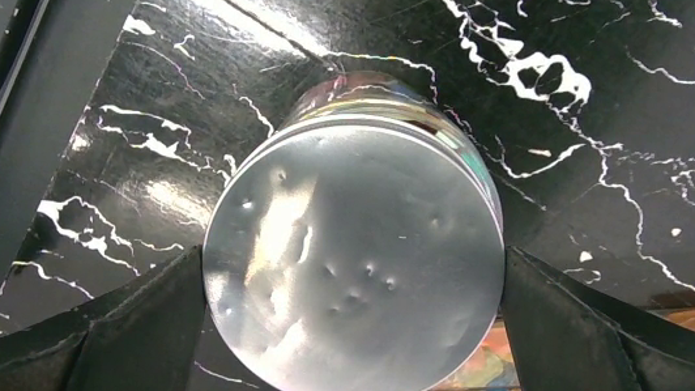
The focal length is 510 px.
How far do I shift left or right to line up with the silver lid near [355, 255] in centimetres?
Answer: 0.1 cm right.
